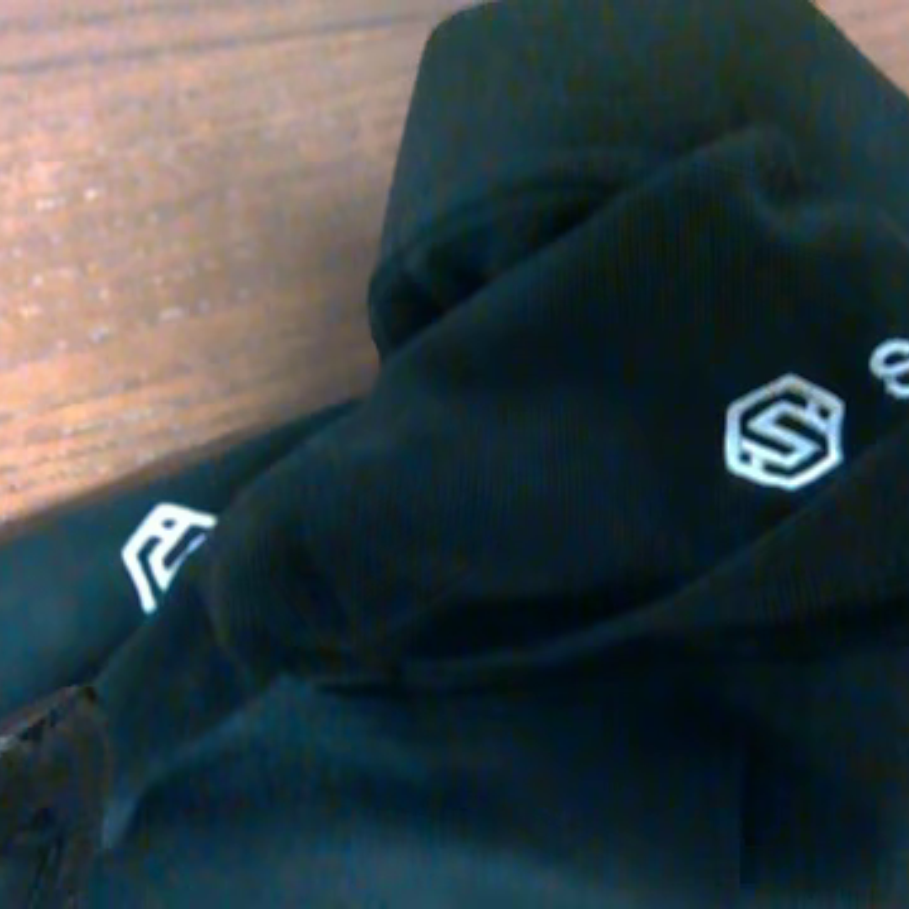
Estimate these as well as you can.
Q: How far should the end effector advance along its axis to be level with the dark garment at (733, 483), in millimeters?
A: 65 millimeters
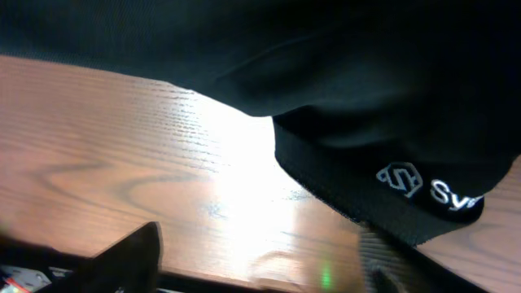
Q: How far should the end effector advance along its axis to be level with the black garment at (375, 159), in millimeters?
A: 31 millimeters
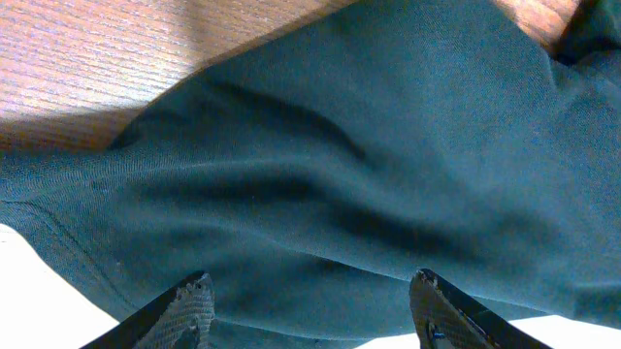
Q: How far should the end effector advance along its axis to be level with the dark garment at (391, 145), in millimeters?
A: 115 millimeters
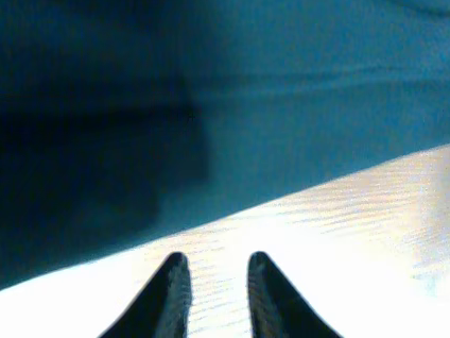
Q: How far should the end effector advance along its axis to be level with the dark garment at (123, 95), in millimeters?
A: 47 millimeters
